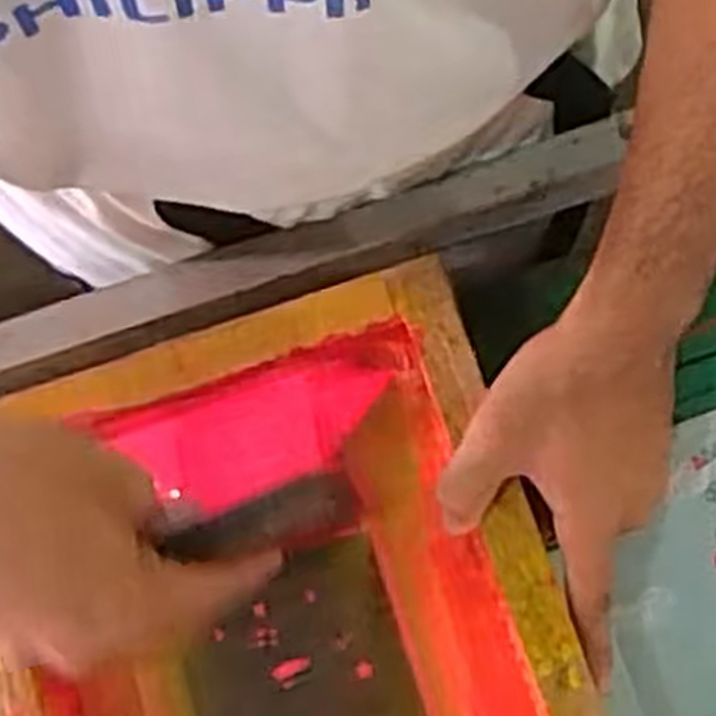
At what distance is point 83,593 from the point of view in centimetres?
42.1

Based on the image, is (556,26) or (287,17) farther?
(556,26)

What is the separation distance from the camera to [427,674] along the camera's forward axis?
0.55 meters

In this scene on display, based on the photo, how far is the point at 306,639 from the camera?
0.56m

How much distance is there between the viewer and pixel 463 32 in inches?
15.96

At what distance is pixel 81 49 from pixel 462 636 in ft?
1.06

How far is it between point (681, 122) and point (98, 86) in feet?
0.73

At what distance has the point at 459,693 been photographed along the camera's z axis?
1.796ft

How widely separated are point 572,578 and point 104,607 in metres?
0.20

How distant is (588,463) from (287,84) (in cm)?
21.1

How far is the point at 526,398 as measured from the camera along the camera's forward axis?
50.2 cm

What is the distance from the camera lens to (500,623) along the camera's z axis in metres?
0.55

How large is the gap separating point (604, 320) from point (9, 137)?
24.3 centimetres

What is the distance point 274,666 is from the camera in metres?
0.56

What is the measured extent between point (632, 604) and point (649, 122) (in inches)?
9.05

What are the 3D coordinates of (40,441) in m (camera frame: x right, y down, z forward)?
(-0.110, 0.029, 0.426)

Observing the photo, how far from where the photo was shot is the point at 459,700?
54.7 cm

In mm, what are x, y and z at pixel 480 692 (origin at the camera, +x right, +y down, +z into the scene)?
(59, 157, 546)

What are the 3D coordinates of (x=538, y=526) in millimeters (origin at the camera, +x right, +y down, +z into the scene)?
(81, 75, 511)
